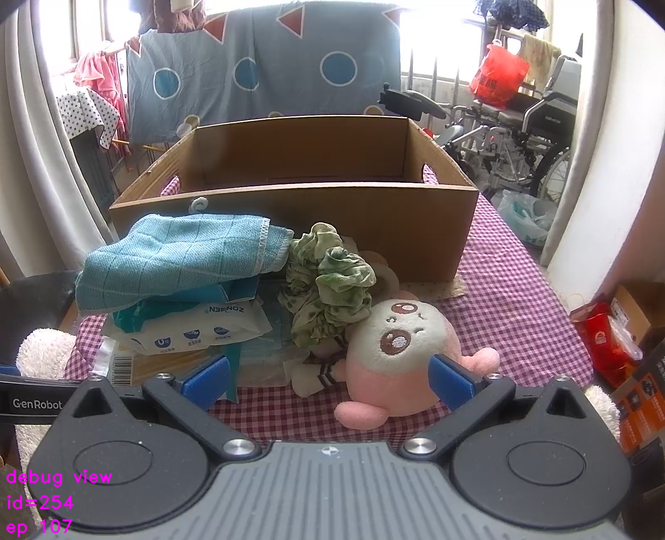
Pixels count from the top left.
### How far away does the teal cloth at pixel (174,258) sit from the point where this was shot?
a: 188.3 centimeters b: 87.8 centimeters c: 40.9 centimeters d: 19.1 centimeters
d

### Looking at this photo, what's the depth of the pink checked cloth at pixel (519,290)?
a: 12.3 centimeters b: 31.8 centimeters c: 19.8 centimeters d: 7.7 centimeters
b

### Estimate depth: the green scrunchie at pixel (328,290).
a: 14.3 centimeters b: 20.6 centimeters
b

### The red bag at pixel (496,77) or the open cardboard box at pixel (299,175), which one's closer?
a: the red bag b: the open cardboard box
b

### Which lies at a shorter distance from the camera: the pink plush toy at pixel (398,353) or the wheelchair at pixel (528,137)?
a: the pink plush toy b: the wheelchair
a

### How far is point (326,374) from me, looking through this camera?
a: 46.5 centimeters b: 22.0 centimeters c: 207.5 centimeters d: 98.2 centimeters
b

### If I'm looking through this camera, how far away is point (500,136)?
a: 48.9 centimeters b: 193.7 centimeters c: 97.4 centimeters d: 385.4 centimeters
c

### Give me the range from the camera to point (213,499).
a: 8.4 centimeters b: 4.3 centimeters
b

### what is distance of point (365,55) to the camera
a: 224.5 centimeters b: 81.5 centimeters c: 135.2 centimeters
c

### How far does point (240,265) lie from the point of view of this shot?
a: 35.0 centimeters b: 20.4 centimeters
b

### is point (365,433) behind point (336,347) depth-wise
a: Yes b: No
b

